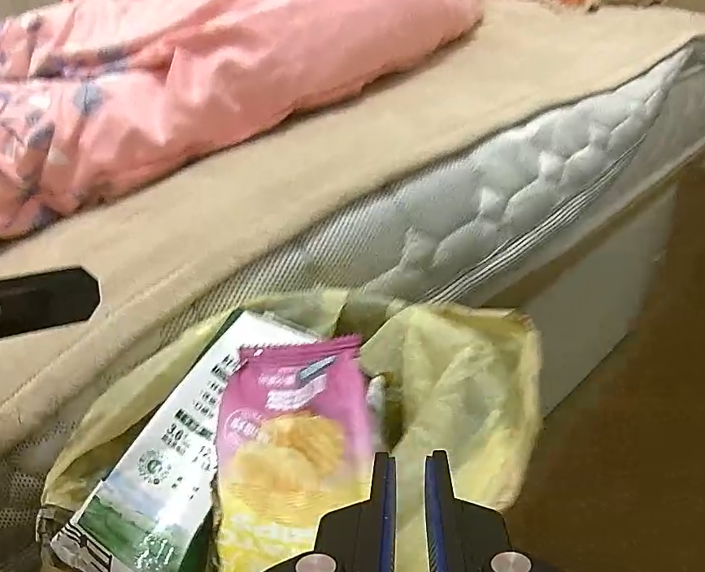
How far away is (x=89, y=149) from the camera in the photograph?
370mm

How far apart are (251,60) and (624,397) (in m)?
0.373

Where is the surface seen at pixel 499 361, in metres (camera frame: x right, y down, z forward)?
(0.065, 0.033, 0.213)

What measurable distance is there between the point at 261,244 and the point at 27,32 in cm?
44.5

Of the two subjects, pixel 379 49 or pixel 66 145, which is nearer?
pixel 66 145

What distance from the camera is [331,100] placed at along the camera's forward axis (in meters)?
0.442

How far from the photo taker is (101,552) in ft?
0.539

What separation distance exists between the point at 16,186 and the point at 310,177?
0.885 feet

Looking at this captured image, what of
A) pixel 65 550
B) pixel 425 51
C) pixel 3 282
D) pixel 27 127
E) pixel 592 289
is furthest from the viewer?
pixel 592 289

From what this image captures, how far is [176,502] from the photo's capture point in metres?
0.179

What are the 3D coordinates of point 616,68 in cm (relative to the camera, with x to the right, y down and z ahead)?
(28.3, -25.2, 46.7)

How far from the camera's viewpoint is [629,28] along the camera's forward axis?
24.75 inches

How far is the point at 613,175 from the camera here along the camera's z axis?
1.384 feet

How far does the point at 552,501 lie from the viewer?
0.145m

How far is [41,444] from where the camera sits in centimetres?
23.2

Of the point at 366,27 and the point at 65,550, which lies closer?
the point at 65,550

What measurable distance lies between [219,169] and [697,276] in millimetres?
338

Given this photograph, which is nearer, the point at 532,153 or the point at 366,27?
the point at 532,153

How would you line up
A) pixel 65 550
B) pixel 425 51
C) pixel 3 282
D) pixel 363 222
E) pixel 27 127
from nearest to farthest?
pixel 3 282 < pixel 65 550 < pixel 363 222 < pixel 27 127 < pixel 425 51

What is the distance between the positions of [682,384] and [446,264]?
202 millimetres

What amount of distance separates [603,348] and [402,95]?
534mm

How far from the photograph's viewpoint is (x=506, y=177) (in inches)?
14.54

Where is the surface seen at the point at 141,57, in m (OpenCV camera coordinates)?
(-0.196, -0.212, 0.397)
